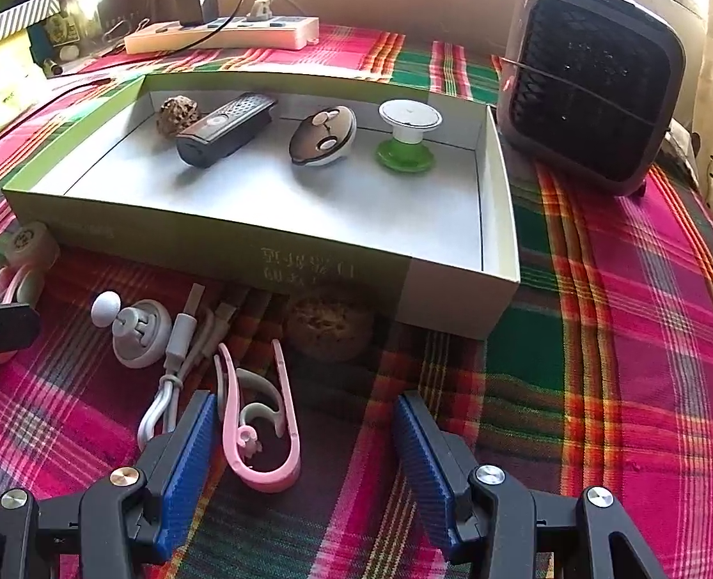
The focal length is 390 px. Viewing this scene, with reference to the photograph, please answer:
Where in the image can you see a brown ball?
[329, 329]

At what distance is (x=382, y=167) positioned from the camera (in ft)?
0.703

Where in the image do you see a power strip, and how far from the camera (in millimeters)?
(223, 35), 367 millimeters

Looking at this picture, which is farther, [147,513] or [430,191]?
[430,191]

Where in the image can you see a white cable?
(172,377)

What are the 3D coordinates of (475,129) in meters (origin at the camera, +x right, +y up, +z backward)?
(0.077, 0.099, -0.224)

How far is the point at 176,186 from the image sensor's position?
19.4 centimetres

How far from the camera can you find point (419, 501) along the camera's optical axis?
88 millimetres

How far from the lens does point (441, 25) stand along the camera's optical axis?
0.470 meters

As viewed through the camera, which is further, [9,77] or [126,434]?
[9,77]

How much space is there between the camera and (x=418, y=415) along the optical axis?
10.3 centimetres

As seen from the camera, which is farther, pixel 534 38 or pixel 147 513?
pixel 534 38

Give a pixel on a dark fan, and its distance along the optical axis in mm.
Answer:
(594, 89), 184 mm

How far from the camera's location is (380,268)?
0.422 ft

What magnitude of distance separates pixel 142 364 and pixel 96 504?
6.9cm

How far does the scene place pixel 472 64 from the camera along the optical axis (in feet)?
1.273

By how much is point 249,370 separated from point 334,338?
0.118 ft

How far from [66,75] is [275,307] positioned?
488 mm

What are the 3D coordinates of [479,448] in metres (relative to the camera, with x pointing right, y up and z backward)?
(0.043, -0.053, -0.121)

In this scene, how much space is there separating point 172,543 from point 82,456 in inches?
2.80

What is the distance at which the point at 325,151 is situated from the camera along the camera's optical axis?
195 millimetres
